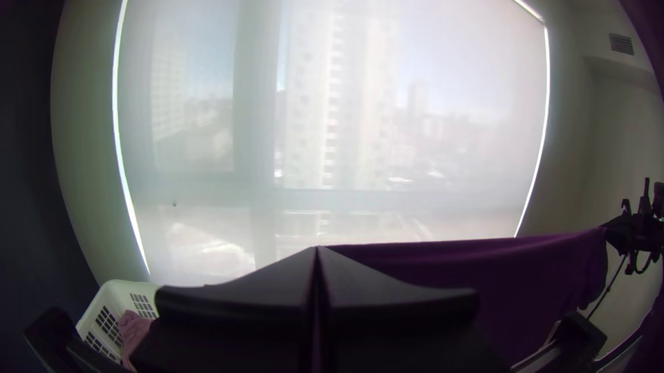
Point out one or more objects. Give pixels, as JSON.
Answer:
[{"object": "shirt", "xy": [505, 282]}]

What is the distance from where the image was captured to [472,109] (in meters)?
0.713

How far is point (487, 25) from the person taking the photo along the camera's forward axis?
1.890 ft

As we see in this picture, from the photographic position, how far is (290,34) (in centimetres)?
60.3

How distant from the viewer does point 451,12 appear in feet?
1.867

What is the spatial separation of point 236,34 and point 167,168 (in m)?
0.494

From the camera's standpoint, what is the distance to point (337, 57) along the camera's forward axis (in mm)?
641

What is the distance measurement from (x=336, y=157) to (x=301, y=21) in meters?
0.455

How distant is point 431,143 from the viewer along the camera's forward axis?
760 millimetres

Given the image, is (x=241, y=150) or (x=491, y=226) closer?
(x=241, y=150)

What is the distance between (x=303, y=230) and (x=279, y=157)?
27.8cm

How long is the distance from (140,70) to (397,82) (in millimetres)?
866

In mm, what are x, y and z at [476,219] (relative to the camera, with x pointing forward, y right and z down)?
(887, 723, 125)

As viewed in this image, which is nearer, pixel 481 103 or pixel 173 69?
pixel 173 69

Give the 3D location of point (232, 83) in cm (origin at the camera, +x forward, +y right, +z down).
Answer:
(64.0, -25.0, -32.8)

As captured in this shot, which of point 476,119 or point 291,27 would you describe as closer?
point 291,27

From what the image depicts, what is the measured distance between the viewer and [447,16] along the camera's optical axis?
0.578m

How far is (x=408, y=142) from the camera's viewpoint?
2.481 ft
